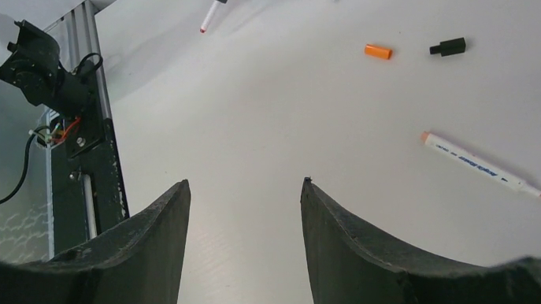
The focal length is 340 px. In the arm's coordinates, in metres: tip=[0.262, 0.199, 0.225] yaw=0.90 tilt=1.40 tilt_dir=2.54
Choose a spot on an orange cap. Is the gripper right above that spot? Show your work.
Orange cap: pixel (375, 50)
Spot straight below the gripper: (329, 267)
Gap right in the picture: about 0.083 m
Gap up in the picture: about 0.238 m
Picture right, in the arm's axes = (cos(yaw), sin(yaw)) = (cos(0.90), sin(0.90)) = (0.622, 0.783)
Picture up, in the arm's axes = (-sin(yaw), cos(yaw)) = (-0.783, 0.622)
Move = gap right * picture right + gap up * picture up = 0.083 * (0.622, 0.783) + 0.238 * (-0.783, 0.622) = (-0.135, 0.213) m
New position = tip + move = (0.262, 0.199) + (-0.135, 0.213) = (0.127, 0.412) m
Distance to move = sqrt((-0.135)^2 + 0.213^2) = 0.252 m
Lined up (within 0.02 m)? 0.252 >= 0.02, so no
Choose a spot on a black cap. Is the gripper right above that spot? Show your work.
Black cap: pixel (453, 46)
Spot straight below the gripper: (329, 267)
Gap right in the picture: about 0.161 m
Gap up in the picture: about 0.216 m
Picture right, in the arm's axes = (cos(yaw), sin(yaw)) = (cos(0.90), sin(0.90)) = (0.622, 0.783)
Picture up, in the arm's axes = (-sin(yaw), cos(yaw)) = (-0.783, 0.622)
Move = gap right * picture right + gap up * picture up = 0.161 * (0.622, 0.783) + 0.216 * (-0.783, 0.622) = (-0.069, 0.260) m
New position = tip + move = (0.262, 0.199) + (-0.069, 0.260) = (0.193, 0.459) m
Distance to move = sqrt((-0.069)^2 + 0.260^2) = 0.269 m
Lined up (within 0.02 m)? 0.269 >= 0.02, so no
